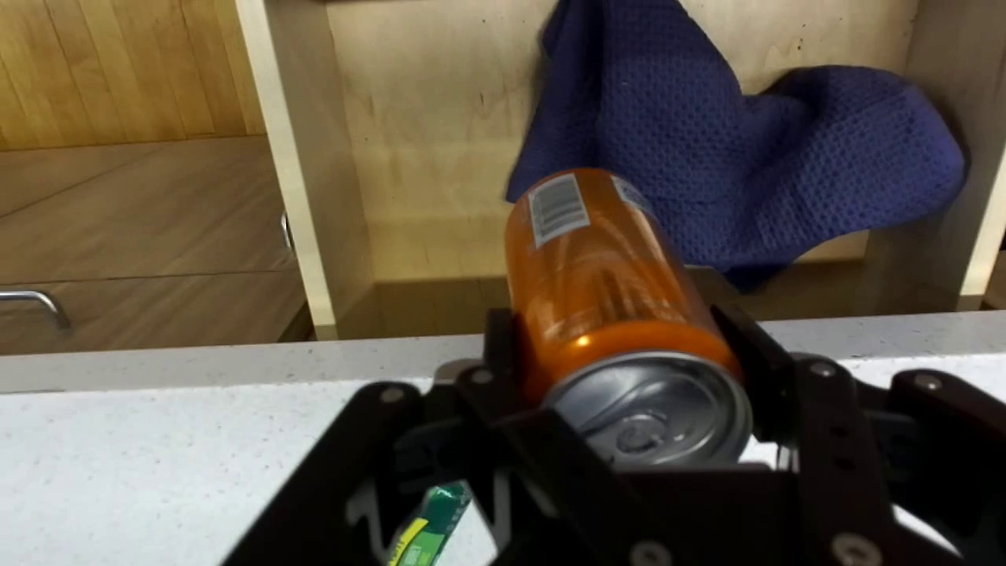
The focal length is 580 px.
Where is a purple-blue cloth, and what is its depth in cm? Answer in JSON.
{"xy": [683, 133], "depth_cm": 30.8}
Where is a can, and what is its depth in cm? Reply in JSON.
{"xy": [602, 243], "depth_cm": 16.3}
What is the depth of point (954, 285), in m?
0.32
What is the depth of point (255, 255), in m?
0.50
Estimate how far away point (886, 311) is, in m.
0.37
